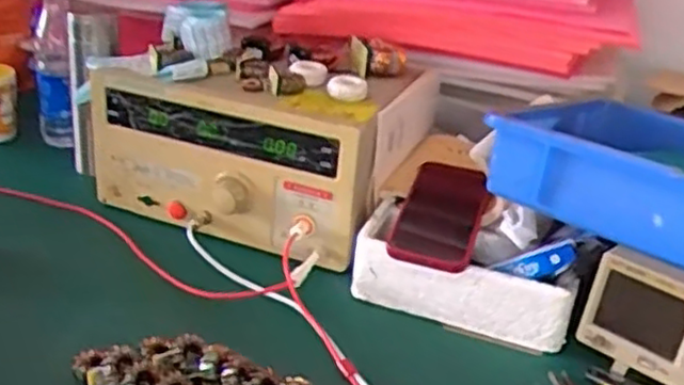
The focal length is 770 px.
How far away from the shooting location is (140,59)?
80.6 cm

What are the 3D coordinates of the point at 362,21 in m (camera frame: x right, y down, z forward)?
(0.023, -0.195, 0.882)

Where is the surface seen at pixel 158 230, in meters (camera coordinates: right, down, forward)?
(-0.200, 0.042, 0.830)

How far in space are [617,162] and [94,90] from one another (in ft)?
1.64

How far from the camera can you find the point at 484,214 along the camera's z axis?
0.76m

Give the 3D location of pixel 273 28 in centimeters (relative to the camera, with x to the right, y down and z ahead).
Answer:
(-8.4, -20.1, 94.2)

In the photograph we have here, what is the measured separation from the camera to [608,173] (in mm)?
614

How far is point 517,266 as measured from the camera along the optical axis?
2.335ft

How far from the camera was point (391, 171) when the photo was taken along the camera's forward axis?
2.699 ft

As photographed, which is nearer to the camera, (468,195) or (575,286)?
(575,286)

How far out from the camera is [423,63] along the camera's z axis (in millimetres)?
909

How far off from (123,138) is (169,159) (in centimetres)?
5.3

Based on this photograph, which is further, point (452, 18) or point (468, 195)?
point (468, 195)

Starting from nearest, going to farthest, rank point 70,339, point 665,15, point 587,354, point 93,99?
1. point 70,339
2. point 587,354
3. point 93,99
4. point 665,15

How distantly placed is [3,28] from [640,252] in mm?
797

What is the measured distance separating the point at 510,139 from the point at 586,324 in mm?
170

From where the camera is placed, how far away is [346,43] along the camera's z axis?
89.0 centimetres

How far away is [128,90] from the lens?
76.1 cm

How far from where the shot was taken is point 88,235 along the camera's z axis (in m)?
0.82

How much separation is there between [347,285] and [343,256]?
29 mm

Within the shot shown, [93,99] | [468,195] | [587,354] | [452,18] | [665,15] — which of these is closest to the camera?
[587,354]

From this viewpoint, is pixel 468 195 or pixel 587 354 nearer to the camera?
pixel 587 354

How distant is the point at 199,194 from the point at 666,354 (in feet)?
1.51
